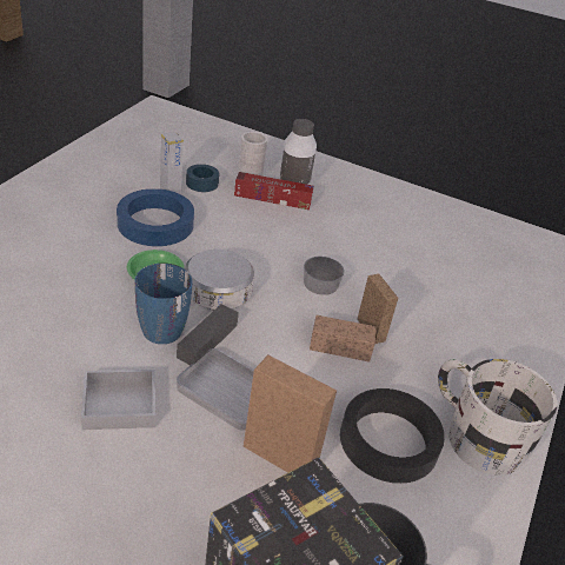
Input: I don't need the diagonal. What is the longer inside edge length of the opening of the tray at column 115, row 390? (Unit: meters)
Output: around 0.07 m
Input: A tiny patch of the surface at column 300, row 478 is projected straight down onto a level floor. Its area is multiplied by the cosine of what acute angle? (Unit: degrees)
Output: around 0°
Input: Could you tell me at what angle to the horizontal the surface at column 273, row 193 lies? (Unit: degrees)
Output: around 89°
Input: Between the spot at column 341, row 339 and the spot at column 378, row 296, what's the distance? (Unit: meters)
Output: around 0.07 m
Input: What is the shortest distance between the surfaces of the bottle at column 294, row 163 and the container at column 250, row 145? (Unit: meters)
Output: around 0.03 m
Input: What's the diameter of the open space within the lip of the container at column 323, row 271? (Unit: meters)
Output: around 0.05 m
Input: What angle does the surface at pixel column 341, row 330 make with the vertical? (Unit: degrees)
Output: around 89°
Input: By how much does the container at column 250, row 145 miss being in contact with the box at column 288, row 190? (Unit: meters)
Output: around 0.02 m
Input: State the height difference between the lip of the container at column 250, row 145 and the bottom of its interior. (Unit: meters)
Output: around 0.06 m
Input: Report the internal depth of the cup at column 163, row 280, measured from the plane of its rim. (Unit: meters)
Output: around 0.07 m
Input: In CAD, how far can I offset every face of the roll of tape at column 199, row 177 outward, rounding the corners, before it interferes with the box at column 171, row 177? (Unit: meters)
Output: around 0.02 m
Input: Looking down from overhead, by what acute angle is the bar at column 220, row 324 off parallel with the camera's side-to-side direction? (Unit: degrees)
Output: around 60°
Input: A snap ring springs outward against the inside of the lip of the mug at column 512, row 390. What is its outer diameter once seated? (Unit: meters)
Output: around 0.08 m
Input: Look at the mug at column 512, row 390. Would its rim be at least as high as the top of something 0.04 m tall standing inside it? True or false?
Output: true
